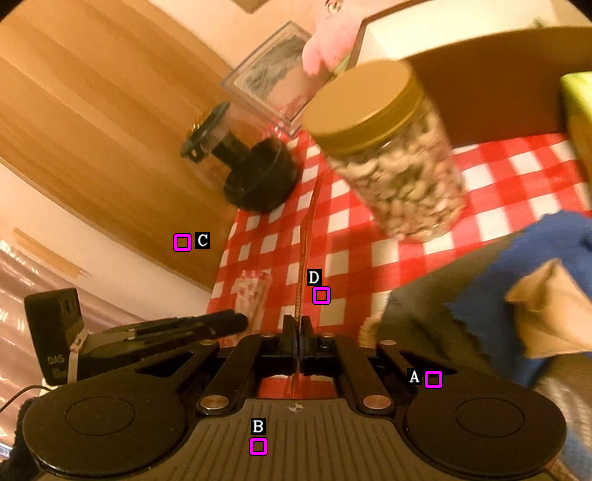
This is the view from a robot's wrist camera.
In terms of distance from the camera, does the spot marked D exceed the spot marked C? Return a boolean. False
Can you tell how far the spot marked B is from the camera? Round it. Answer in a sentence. Its depth is about 4 cm.
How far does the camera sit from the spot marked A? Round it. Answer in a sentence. It's about 6 cm away.
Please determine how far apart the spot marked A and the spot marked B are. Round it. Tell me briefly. Best guess: 5 cm.
